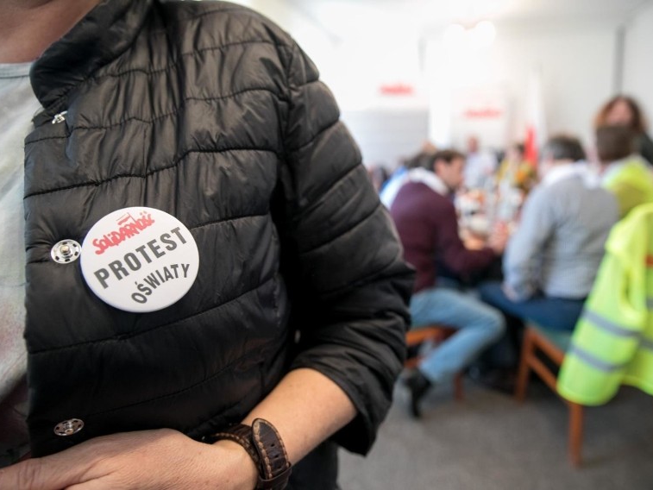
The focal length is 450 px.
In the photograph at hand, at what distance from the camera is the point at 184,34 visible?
488mm

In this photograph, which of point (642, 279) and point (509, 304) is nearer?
point (642, 279)

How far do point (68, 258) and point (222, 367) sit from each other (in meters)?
0.17

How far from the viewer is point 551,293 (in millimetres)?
2024

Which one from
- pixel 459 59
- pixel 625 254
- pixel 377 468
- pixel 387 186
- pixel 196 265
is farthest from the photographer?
pixel 459 59

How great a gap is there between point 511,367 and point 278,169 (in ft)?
7.72

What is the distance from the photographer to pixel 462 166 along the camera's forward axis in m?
2.69

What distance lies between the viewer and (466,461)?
186 cm

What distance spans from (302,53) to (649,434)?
232 cm

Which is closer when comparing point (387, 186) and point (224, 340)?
point (224, 340)

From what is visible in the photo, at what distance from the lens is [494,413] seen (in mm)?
2157

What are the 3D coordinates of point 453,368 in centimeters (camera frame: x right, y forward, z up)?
(60, 211, -59)

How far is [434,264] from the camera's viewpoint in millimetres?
2367

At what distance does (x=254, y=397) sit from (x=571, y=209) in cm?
185

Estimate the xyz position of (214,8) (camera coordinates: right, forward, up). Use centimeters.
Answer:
(-13, 52, 27)

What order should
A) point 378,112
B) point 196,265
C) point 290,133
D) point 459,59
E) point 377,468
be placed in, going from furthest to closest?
point 459,59, point 378,112, point 377,468, point 290,133, point 196,265

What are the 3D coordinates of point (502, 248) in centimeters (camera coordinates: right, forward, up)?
(97, 247, -2)

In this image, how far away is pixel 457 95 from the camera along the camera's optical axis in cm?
671

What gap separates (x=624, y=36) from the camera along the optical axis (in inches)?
251

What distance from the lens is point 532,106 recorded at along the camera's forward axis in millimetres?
6440

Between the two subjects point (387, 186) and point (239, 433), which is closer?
point (239, 433)

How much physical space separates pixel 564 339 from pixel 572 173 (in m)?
0.74

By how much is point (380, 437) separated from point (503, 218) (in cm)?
188
